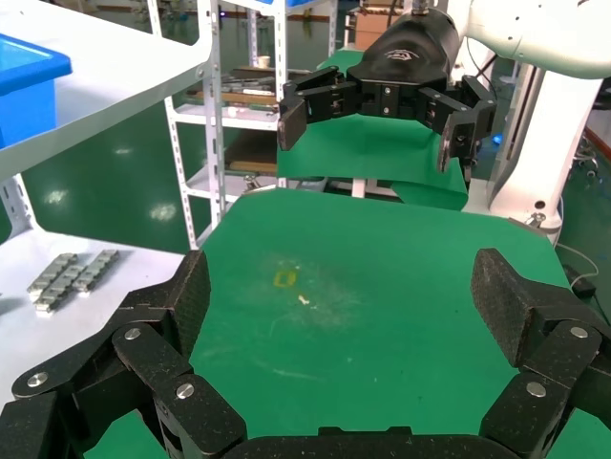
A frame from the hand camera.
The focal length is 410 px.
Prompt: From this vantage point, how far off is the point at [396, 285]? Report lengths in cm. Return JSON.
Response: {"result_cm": 67.9}

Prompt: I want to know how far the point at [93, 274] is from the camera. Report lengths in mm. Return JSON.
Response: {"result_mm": 776}

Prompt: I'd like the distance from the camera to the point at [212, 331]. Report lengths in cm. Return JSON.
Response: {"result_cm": 61.1}

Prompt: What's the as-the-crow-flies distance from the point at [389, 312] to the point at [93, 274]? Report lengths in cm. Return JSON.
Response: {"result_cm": 55.2}

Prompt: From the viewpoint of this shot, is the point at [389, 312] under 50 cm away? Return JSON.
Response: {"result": false}

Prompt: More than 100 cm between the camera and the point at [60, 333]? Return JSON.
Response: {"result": false}

